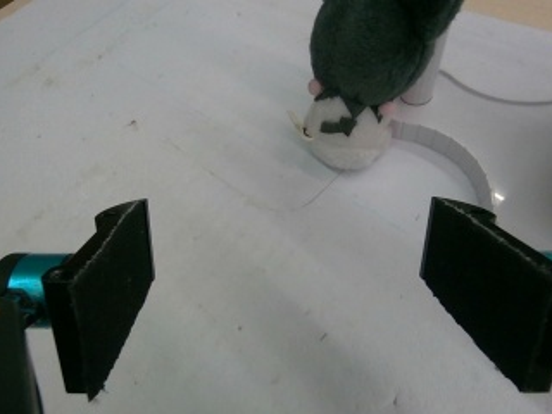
can see the curved white strip:
YES.
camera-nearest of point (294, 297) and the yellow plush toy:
Not found.
closest between the plush toy and point (180, 35):
plush toy
